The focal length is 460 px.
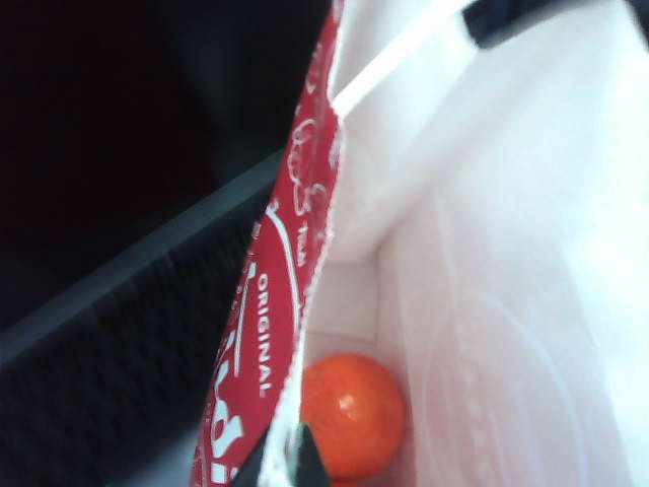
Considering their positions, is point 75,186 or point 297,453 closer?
point 297,453

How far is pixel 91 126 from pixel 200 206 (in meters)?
0.104

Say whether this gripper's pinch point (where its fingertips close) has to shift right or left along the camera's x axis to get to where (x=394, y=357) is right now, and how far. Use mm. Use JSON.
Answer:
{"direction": "right", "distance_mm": 44}

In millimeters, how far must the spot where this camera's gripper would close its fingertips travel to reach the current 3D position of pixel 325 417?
134

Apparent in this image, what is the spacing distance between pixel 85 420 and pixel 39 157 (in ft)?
0.770

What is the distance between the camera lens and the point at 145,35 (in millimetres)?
228

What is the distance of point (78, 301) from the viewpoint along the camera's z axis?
0.295 m

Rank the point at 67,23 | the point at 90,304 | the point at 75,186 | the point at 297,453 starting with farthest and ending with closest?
1. the point at 90,304
2. the point at 75,186
3. the point at 67,23
4. the point at 297,453

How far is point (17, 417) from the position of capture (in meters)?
0.363

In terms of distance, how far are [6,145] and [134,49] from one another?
2.92 inches

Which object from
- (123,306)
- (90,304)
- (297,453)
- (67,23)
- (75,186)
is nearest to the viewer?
(297,453)

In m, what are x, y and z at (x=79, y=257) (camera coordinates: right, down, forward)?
(-0.152, 0.007, 0.277)

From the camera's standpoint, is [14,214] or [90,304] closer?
[14,214]

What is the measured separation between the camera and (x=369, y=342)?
0.274m

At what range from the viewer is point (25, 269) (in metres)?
0.253

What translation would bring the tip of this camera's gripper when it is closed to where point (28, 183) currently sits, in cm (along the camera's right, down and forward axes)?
(-14.1, -6.8, 13.3)

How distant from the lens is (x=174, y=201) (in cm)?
30.8

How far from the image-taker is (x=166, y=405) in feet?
1.231

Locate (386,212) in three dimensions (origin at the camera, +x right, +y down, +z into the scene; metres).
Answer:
(0.029, -0.018, 0.249)

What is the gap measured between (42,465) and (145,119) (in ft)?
0.905

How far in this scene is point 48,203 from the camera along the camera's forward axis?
0.242 m

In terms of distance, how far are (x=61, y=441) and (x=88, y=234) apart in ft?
0.620

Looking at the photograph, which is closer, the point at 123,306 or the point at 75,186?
the point at 75,186

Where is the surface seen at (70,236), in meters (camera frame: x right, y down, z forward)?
(-0.150, -0.005, 0.264)

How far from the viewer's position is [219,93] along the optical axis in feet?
0.928

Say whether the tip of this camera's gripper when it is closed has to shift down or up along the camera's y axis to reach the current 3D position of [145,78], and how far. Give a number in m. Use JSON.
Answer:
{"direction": "up", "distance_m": 0.125}

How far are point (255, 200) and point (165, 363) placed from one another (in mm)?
160
